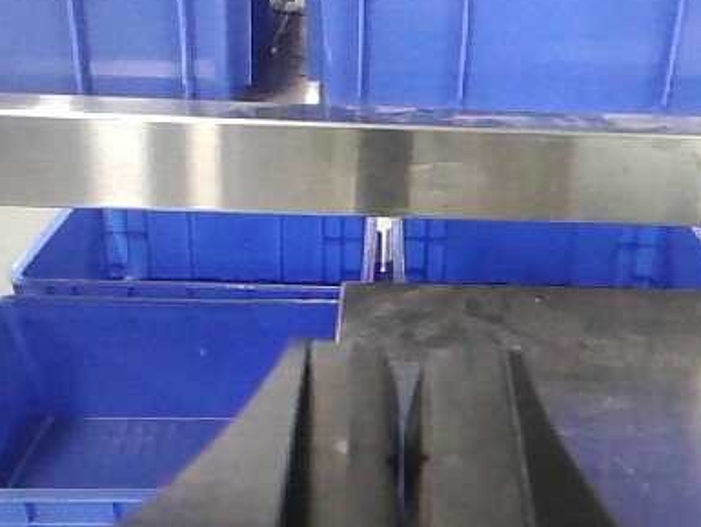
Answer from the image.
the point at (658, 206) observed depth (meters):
0.534
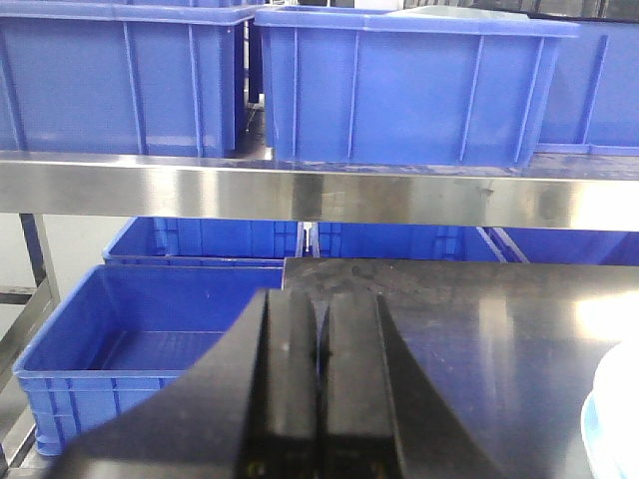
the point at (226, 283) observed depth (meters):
1.020
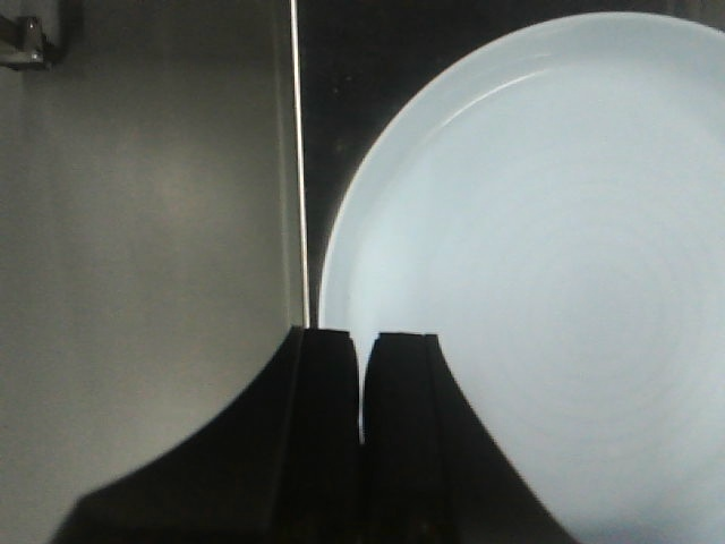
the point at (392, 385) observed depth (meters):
0.092
